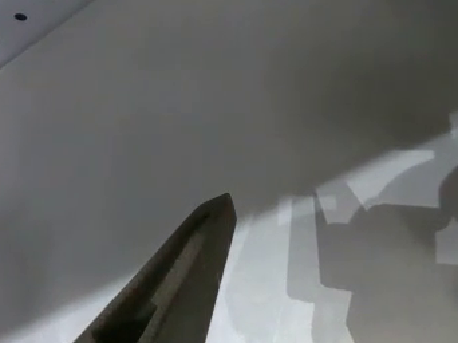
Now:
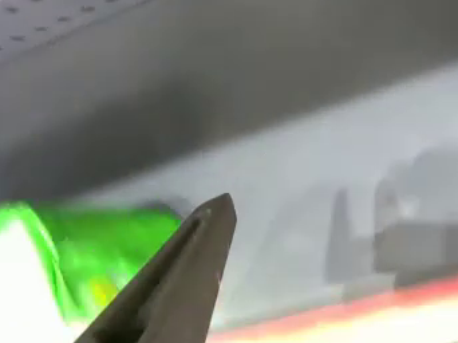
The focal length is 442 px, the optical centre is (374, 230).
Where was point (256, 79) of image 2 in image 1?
[100, 201]
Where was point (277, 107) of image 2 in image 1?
[130, 245]
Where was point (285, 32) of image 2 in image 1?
[130, 122]
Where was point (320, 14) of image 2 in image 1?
[173, 87]
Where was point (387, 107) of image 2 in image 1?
[278, 238]
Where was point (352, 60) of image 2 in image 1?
[222, 161]
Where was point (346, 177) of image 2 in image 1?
out of view
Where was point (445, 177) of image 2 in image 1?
out of view
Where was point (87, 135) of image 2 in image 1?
out of view
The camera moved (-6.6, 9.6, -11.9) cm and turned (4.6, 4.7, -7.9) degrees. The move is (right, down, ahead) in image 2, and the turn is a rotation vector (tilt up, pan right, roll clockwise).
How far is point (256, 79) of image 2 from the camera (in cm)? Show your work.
Same point in image 1: (100, 201)
Lens distortion: small
Without the rotation = (100, 201) rotated by (-4.6, -4.7, 7.9) degrees = (53, 194)
Disparity in x = 53 - 256 = -203 px
Pixels from centre = 53 - 374 = -321 px
Depth = (focal length * move right - pixels from centre * move ahead) / disparity = (442 * (-6.6) - (-321) * (-11.9)) / (-203) = (-2917.2 - 3819.9) / (-203) = -6737.1 / (-203) = 33.2 cm
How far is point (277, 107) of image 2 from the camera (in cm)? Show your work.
Same point in image 1: (130, 245)
Lens distortion: small
Without the rotation = (130, 245) rotated by (-4.6, -4.7, 7.9) degrees = (77, 244)
Disparity in x = 77 - 277 = -200 px
Pixels from centre = 77 - 374 = -297 px
Depth = (focal length * move right - pixels from centre * move ahead) / disparity = (442 * (-6.6) - (-297) * (-11.9)) / (-200) = (-2917.2 - 3534.3) / (-200) = -6451.5 / (-200) = 32.3 cm
